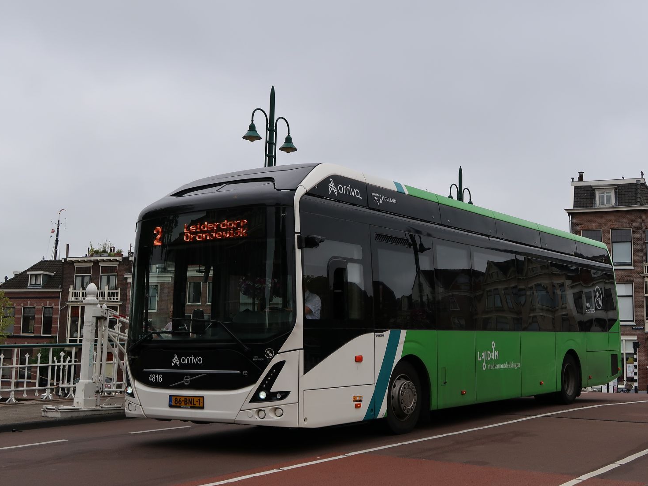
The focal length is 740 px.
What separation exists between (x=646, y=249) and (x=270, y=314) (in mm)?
46844

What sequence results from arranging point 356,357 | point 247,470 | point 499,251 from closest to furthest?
point 247,470, point 356,357, point 499,251

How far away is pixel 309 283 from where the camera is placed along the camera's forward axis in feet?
28.0

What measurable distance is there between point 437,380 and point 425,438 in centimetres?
118

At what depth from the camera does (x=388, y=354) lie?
9.80 meters

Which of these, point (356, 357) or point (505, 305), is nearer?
point (356, 357)

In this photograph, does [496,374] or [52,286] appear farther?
[52,286]

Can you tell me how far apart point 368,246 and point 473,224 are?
339 centimetres

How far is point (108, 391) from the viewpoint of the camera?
45.1ft

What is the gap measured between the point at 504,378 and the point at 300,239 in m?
6.07

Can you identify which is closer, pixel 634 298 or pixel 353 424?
pixel 353 424

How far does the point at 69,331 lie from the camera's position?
2388 inches

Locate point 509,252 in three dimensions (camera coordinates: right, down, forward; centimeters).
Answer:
(337, 17, 1332)

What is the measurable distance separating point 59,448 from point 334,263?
4.10m

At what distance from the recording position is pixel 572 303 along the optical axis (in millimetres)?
15538

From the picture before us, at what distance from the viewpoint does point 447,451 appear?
28.9ft

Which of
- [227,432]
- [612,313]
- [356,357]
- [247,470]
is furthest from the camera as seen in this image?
[612,313]

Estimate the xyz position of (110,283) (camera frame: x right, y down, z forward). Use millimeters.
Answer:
(-17516, 3286, 60394)

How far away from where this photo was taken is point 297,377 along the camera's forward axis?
8.27 m

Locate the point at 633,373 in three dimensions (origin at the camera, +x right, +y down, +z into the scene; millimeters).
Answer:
(20062, 8475, 47502)

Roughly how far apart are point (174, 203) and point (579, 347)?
10.2m

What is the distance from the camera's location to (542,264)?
47.4 ft

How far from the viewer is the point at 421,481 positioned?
6979mm
